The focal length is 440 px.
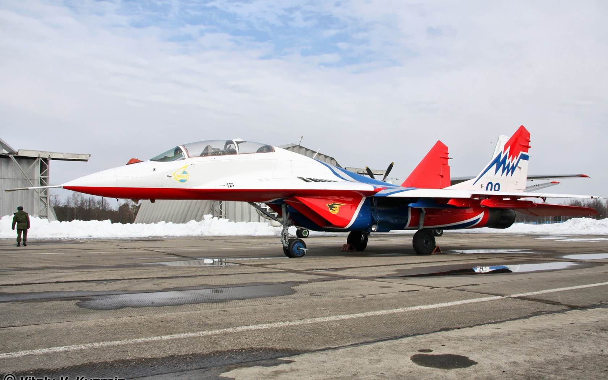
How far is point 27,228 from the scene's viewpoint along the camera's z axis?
16.7m

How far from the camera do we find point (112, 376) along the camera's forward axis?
2.79m

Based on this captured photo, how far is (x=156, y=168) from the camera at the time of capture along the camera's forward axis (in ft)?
32.8

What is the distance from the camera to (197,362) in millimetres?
3055

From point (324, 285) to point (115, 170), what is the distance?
581cm

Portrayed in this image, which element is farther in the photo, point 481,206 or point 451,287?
point 481,206

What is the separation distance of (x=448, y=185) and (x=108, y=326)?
1531cm

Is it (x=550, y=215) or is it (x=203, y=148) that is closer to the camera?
(x=203, y=148)

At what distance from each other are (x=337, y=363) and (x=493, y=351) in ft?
3.97

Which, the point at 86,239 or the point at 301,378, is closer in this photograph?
the point at 301,378

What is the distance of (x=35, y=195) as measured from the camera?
3138 centimetres

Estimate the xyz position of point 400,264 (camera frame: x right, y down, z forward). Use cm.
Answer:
(212, 163, 978)

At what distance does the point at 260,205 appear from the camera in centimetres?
3444

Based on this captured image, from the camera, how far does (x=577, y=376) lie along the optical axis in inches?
111

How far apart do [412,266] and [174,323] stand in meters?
6.23

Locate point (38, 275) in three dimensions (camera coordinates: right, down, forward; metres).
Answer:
(-4.56, 1.47, 7.62)

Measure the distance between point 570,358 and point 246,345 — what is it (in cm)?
236

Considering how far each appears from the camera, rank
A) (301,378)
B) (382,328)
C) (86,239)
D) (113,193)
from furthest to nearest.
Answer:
(86,239)
(113,193)
(382,328)
(301,378)

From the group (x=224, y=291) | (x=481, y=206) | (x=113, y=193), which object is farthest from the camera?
(x=481, y=206)

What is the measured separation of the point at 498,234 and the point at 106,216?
2725 inches

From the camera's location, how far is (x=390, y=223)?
494 inches

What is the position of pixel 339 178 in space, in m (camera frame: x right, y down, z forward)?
(0.98, -0.33, 12.35)

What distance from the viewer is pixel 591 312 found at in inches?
182
